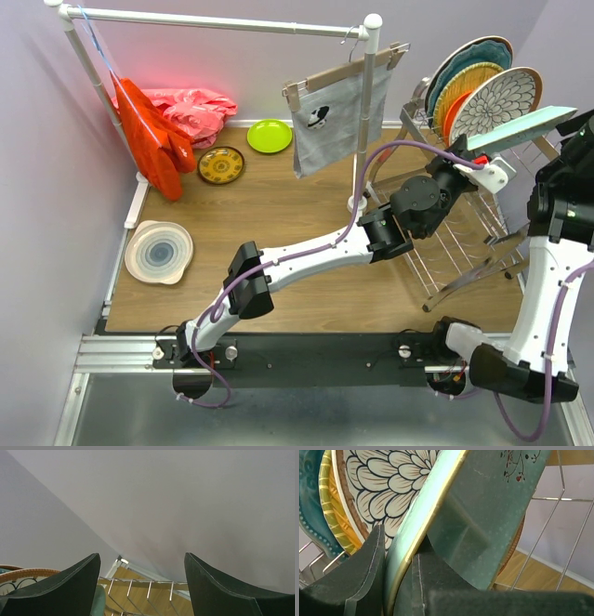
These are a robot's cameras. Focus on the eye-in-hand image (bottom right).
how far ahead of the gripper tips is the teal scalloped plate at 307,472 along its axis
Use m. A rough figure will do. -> 0.10
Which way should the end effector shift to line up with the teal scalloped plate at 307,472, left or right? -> left
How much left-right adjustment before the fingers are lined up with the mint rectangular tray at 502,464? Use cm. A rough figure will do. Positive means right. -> 6
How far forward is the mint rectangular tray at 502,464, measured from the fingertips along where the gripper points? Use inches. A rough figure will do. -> 2
